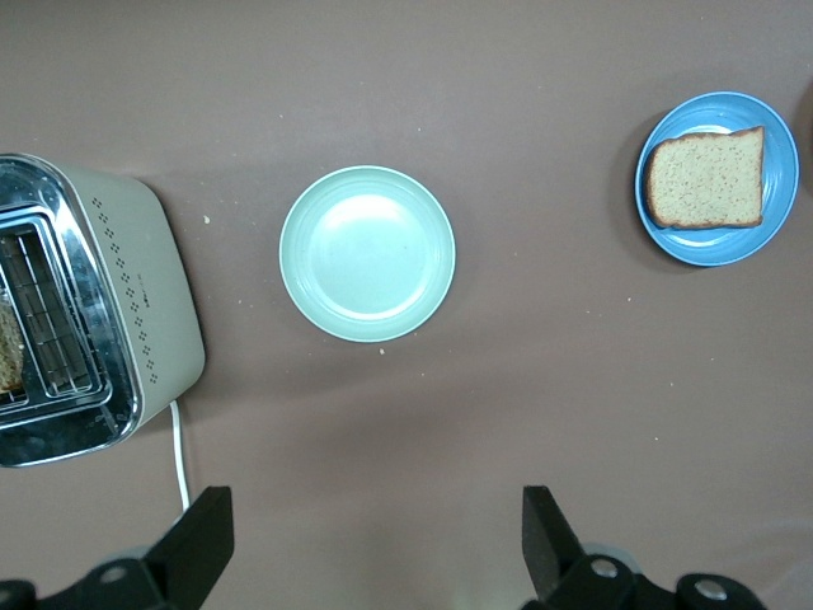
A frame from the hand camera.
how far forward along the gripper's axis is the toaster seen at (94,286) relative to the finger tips ~234 mm.
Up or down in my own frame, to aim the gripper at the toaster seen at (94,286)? Up.
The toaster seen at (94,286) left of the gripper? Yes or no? Yes.
